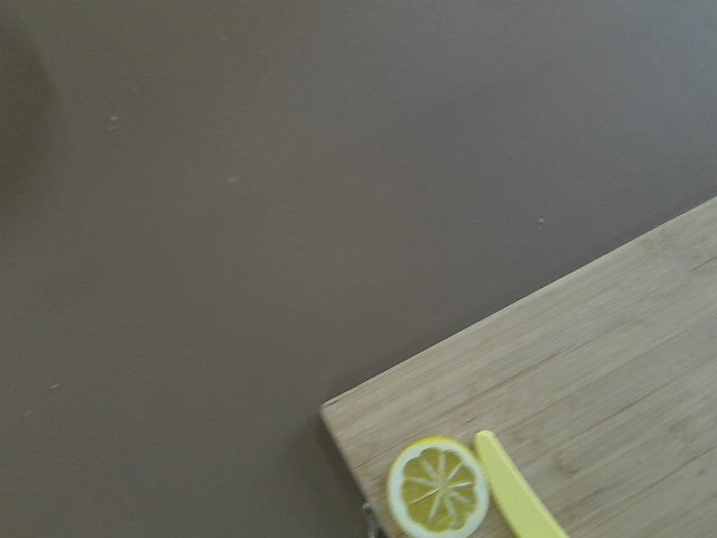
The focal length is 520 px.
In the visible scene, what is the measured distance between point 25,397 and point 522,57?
0.41 metres

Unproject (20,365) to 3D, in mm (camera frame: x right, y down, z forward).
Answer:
(-214, 59, 328)

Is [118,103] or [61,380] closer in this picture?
[61,380]

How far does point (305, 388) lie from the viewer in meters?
0.33

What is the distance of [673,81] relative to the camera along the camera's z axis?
14.97 inches

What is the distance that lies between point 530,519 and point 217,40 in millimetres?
377

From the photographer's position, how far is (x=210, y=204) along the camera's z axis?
351 mm

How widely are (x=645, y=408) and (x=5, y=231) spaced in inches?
16.76

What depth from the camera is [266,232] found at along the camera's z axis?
349mm

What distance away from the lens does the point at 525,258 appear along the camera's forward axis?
13.79 inches

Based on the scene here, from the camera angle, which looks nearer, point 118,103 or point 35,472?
point 35,472

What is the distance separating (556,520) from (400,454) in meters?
0.10

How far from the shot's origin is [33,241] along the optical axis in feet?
1.12

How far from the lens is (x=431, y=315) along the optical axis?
341mm

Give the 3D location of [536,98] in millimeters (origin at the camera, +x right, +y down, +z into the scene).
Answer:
(127, -125, 374)

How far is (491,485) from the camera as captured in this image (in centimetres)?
30.7

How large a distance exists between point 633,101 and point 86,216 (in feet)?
1.28

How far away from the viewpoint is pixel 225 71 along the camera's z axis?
1.215 feet

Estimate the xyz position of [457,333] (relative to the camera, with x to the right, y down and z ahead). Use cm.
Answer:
(6.2, 3.9, 32.7)

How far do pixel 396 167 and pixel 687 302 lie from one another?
8.18 inches

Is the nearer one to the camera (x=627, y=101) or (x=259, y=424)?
(x=259, y=424)
